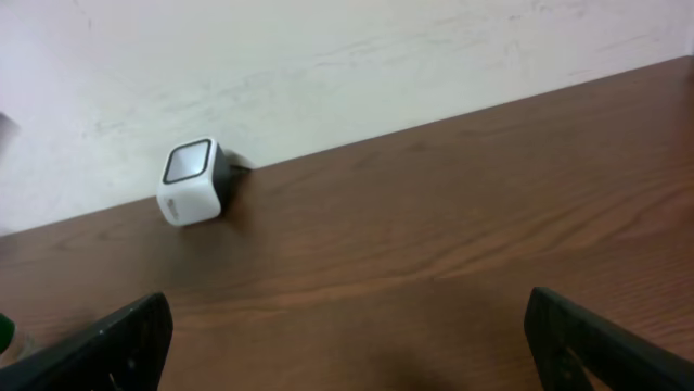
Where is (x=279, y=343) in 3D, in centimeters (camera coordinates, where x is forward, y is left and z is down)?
(29.7, 5.5, 12.6)

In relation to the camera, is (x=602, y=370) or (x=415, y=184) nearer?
(x=602, y=370)

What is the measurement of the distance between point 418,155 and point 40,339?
1.678ft

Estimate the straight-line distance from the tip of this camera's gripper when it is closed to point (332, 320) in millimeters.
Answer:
220

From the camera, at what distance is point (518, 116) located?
520 mm

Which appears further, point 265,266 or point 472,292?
point 265,266

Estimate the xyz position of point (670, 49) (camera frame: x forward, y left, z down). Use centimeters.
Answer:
(54.9, -51.4, -22.7)

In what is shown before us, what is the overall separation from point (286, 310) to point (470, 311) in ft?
0.53

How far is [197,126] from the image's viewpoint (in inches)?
23.53

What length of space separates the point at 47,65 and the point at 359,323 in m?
0.62

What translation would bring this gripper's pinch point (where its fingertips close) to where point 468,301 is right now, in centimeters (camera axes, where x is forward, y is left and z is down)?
(18.5, -10.0, 5.1)

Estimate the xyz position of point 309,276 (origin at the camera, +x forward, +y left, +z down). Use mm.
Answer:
(356, 35, 83)

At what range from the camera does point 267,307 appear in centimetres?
33.6

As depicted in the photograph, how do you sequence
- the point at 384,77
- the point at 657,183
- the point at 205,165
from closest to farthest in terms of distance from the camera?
the point at 657,183, the point at 205,165, the point at 384,77

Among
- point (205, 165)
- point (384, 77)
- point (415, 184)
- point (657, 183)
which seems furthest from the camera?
point (384, 77)

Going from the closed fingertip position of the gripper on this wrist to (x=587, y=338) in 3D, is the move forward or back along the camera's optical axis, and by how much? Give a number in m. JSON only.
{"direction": "back", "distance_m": 0.022}

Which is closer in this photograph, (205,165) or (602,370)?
(602,370)

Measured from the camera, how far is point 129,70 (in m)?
0.55

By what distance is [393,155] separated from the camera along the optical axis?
0.53 metres

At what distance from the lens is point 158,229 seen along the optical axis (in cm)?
53.6

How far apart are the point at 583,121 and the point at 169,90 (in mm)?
612

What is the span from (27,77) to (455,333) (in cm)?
71.2

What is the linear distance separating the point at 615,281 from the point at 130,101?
67.1 cm

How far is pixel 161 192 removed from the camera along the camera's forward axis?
0.49 m

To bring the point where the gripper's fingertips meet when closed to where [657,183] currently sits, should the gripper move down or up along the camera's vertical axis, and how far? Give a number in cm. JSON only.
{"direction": "up", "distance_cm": 4.5}

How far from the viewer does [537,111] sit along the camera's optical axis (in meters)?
0.52

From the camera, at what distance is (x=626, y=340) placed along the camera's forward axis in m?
0.07
